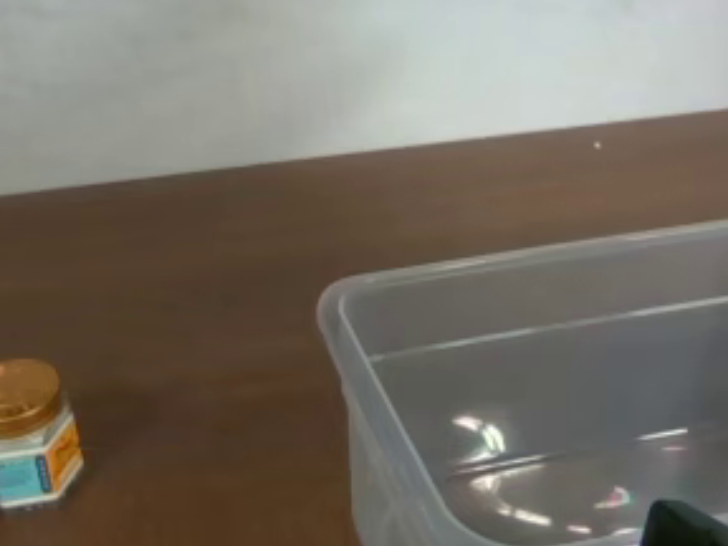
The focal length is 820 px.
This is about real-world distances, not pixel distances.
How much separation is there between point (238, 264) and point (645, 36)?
0.394 meters

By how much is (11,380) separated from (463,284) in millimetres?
179

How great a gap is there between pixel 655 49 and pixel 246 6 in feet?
1.097

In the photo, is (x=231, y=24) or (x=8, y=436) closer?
(x=8, y=436)

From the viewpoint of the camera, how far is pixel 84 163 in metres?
0.592

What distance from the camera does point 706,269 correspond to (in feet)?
1.078

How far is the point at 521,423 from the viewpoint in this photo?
341 mm

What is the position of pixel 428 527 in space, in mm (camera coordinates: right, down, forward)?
(15, 62, 206)

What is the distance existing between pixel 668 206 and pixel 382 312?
342 millimetres

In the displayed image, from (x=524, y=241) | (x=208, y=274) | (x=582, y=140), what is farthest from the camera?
(x=582, y=140)

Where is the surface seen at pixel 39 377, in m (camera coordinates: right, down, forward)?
(-0.129, 0.042, 0.313)

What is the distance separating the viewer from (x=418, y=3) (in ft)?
2.010

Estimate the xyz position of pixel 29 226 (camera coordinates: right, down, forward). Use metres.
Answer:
(-0.231, -0.032, 0.542)

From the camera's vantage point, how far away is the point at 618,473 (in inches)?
13.72

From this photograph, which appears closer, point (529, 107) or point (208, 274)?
point (208, 274)

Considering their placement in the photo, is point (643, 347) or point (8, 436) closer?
point (8, 436)

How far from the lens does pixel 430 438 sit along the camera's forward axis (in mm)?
332

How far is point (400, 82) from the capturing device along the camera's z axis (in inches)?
25.10

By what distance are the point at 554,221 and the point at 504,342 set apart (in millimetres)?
252

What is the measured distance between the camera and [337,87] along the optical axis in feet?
2.048

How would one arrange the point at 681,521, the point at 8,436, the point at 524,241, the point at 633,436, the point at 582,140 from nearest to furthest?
the point at 681,521
the point at 8,436
the point at 633,436
the point at 524,241
the point at 582,140

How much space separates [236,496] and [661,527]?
0.851 feet

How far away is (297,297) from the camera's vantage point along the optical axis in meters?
0.467
